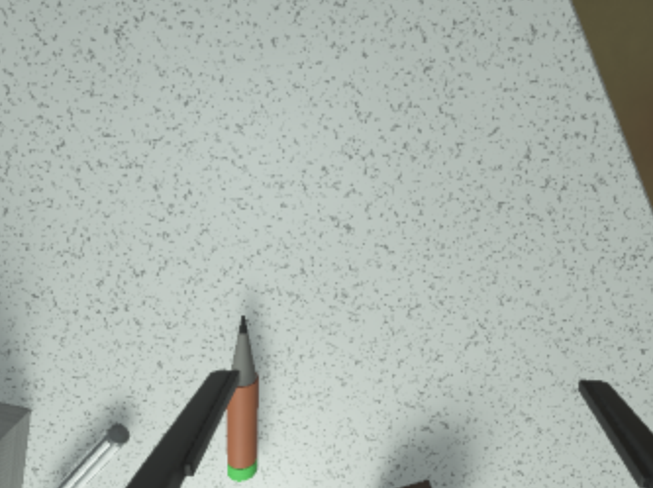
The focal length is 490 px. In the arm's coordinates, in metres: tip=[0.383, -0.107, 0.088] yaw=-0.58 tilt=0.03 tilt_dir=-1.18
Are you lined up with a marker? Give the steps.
Marker: at (244, 412)
Going straight down, the gripper lands at: (395, 266)
Offset right in the picture: about -0.077 m
Offset up in the picture: about -0.076 m
Picture right, in the arm's axes = (cos(yaw), sin(yaw)) = (cos(-0.58), sin(-0.58)) = (0.836, -0.548)
Picture up, in the arm's axes = (-sin(yaw), cos(yaw)) = (0.548, 0.836)
Move = offset right * picture right + offset up * picture up = -0.077 * (0.836, -0.548) + (-0.076) * (0.548, 0.836) = (-0.106, -0.021) m
Goal = tip + move = (0.383, -0.107) + (-0.106, -0.021) = (0.277, -0.128) m
Length of the move = sqrt((-0.106)^2 + (-0.021)^2) = 0.108 m
Lined up (within 0.02 m)? 0.108 >= 0.02, so no
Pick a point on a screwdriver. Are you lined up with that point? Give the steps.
Screwdriver: at (71, 485)
Going straight down, the gripper lands at: (395, 266)
Offset right in the picture: about -0.174 m
Offset up in the picture: about -0.125 m
Picture right, in the arm's axes = (cos(yaw), sin(yaw)) = (cos(-0.58), sin(-0.58)) = (0.836, -0.548)
Picture up, in the arm's axes = (-sin(yaw), cos(yaw)) = (0.548, 0.836)
Move = offset right * picture right + offset up * picture up = -0.174 * (0.836, -0.548) + (-0.125) * (0.548, 0.836) = (-0.214, -0.009) m
Goal = tip + move = (0.383, -0.107) + (-0.214, -0.009) = (0.169, -0.116) m
Length of the move = sqrt((-0.214)^2 + (-0.009)^2) = 0.214 m
Lined up (within 0.02 m)? 0.214 >= 0.02, so no
